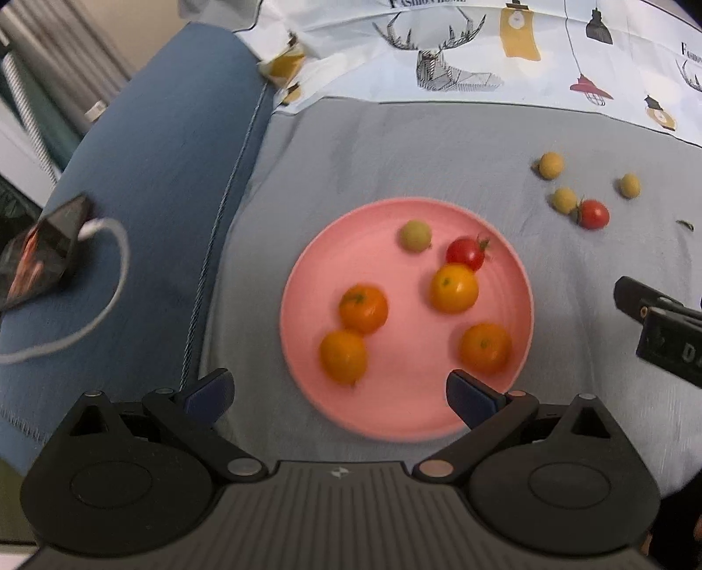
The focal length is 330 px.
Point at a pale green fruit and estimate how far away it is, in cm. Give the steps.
Position in the image: (415, 236)
Edges: (415, 219), (415, 253)
Span in pixels = 253 - 219 = 34 px
Actual span ≈ 2.9 cm
Distance = focal length × actual span / span in pixels = 330 × 2.9 / 34 = 28.1 cm
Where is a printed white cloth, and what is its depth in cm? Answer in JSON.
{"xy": [483, 48], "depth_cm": 36.5}
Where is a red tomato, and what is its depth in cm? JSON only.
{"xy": [466, 253], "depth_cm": 24.5}
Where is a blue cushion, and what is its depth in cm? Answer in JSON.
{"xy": [167, 184], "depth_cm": 24.4}
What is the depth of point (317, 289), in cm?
27.6
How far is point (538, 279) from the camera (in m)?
0.25
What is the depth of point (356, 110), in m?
0.37
